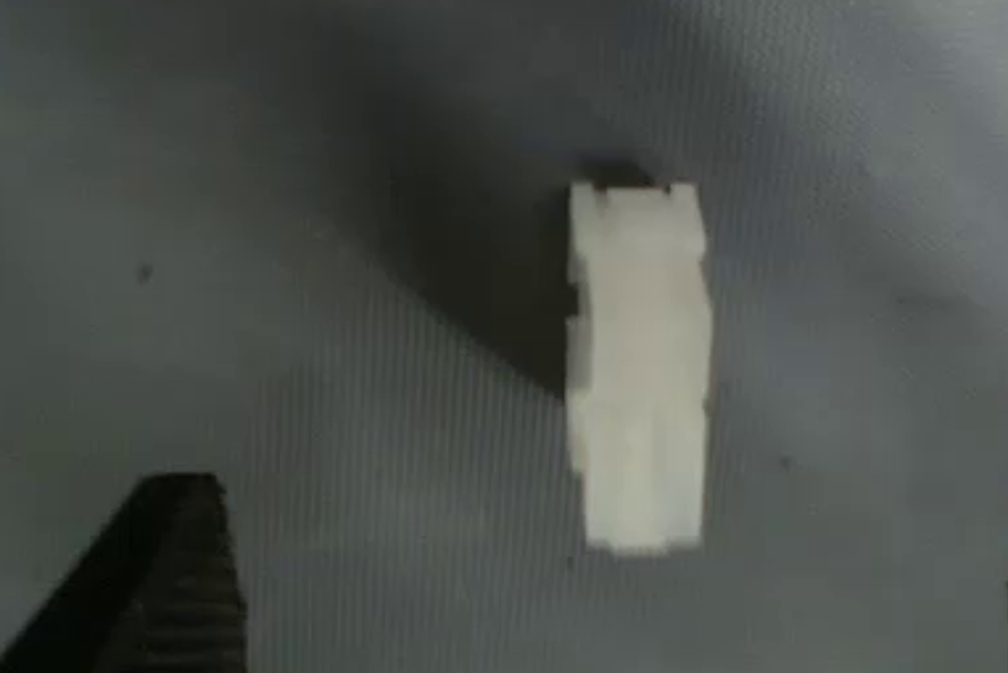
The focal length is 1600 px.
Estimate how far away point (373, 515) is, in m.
0.170
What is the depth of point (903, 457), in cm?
17.1
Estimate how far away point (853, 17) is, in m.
0.153
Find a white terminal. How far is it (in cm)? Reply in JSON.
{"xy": [642, 325], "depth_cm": 14.6}
